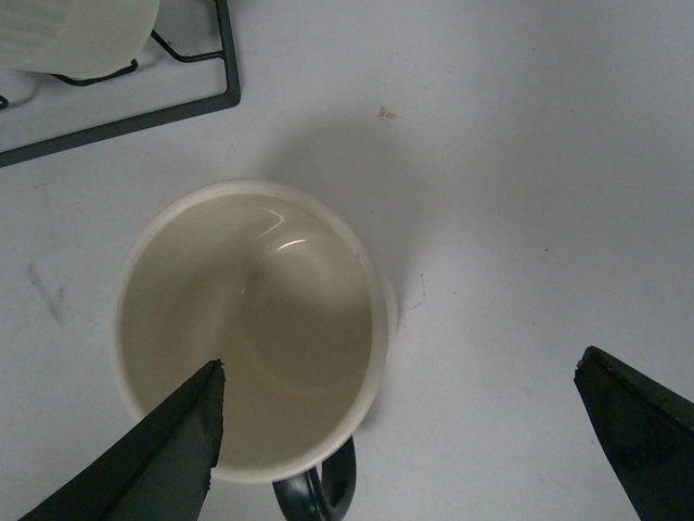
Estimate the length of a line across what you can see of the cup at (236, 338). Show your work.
Real size ≈ 9.2 cm
Edge pixels: (117, 308), (381, 376)
Size in the image = √((381 - 117)² + (376 - 308)²) = 273 px
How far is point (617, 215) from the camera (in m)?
0.20
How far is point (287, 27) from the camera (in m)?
0.23
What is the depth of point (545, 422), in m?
0.20
